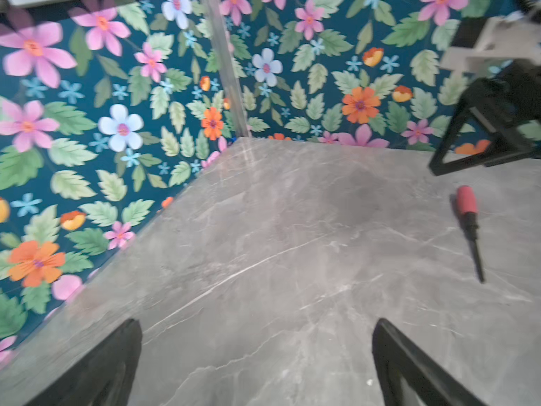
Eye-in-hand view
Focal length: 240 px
Distance the end effector must still advance to draw level with the screwdriver located at <466, 200> (centimeters)?
Approx. 27.4 cm.
Is the screwdriver located at <466, 200> sitting left or right of the fingertips?
Right, that's it.
